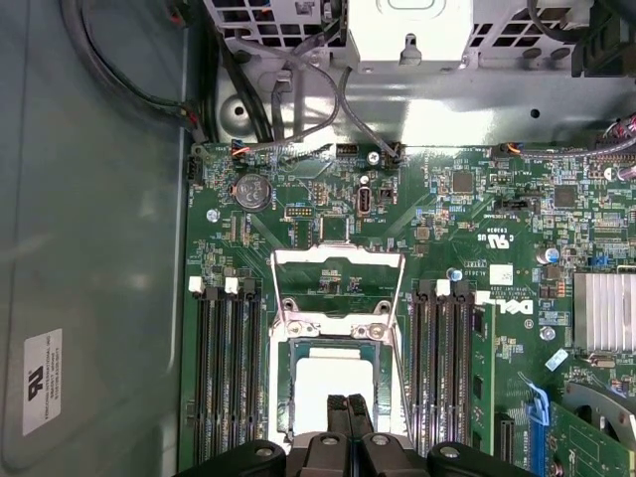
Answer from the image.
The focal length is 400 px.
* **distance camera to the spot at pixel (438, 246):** 8.9 in
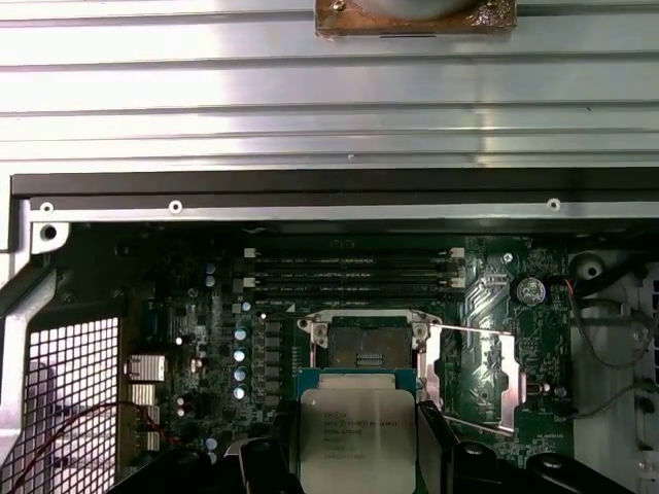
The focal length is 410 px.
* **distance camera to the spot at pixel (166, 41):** 13.2 in
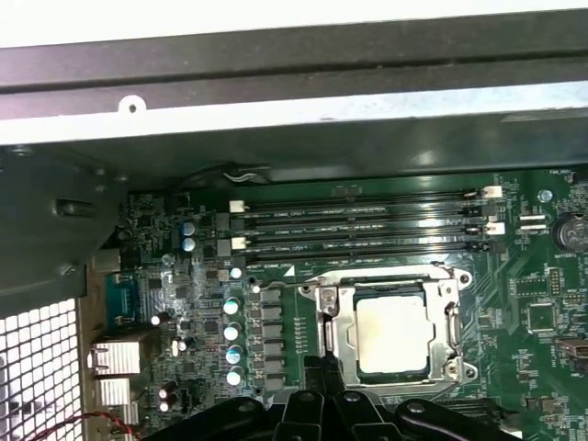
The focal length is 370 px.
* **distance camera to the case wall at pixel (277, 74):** 2.7 in
